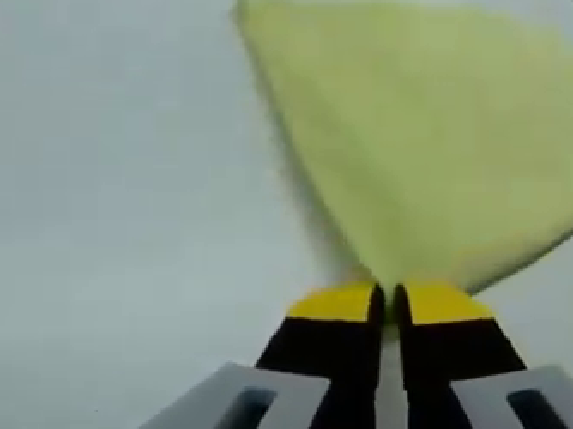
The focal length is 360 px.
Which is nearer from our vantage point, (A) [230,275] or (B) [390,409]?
(B) [390,409]

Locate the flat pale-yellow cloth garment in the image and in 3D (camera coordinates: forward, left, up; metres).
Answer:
(450, 129), at (0.173, -0.085, 0.043)

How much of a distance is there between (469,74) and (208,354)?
0.728 feet

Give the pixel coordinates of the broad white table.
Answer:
[31, 120]

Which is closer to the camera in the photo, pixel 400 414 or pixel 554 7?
pixel 400 414

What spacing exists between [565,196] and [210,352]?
0.627ft

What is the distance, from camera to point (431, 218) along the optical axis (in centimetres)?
14.4

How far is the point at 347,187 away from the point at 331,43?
0.352 ft

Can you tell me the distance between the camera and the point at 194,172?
149 mm

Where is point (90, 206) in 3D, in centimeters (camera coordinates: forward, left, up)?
(13.3, 8.1, -0.2)

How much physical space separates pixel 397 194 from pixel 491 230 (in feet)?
0.15

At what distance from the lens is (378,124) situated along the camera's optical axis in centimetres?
17.1

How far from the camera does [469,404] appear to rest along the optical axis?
5.7cm

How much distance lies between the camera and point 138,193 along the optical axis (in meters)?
0.14

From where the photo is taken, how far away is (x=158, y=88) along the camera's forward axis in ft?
0.56

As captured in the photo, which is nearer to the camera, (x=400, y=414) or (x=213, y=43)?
(x=400, y=414)

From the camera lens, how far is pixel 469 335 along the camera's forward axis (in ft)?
0.27

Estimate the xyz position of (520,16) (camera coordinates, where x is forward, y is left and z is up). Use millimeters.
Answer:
(313, -267, 226)

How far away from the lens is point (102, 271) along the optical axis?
0.401ft
